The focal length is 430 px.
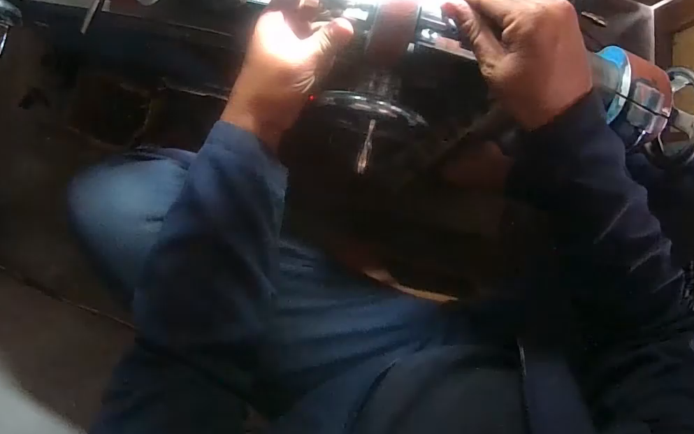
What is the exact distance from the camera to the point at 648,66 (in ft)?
1.012

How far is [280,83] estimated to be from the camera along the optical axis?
0.319m

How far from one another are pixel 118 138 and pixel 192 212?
0.613 m

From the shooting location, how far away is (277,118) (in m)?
0.346

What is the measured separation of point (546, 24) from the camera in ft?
0.752

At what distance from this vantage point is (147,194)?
365 mm

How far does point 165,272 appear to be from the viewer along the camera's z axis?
0.331 m

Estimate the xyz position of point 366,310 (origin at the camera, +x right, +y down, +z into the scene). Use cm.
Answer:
(2.4, 10.9, 49.2)

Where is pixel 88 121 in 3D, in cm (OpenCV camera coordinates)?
(-56.0, -19.0, 79.6)

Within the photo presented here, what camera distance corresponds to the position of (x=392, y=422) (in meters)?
0.299

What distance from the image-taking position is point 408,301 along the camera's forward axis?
50.5 cm

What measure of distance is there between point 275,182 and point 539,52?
0.780 ft

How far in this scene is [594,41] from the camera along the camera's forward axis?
3.416 ft

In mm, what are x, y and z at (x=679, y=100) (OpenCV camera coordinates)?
(349, -101, 336)
